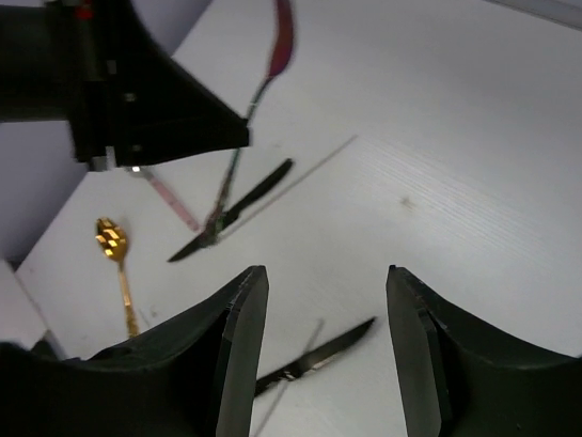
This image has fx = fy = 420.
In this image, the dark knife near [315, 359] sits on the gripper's left.
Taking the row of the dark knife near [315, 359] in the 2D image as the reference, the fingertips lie above it.
